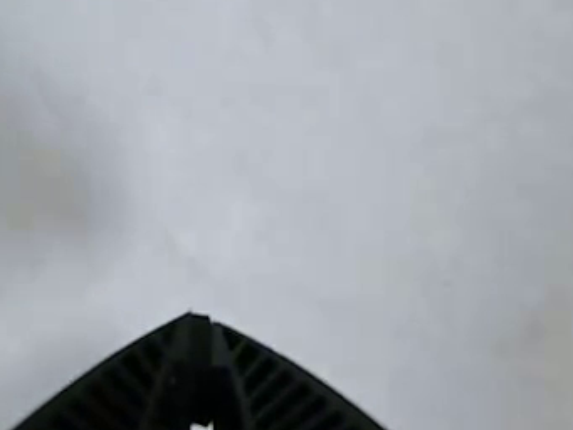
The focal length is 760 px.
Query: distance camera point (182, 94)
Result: around 5.6 in
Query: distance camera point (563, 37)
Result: around 5.7 in
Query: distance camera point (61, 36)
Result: around 5.5 in
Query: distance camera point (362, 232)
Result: around 6.0 in
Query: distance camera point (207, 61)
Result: around 5.6 in
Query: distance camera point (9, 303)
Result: around 6.0 in
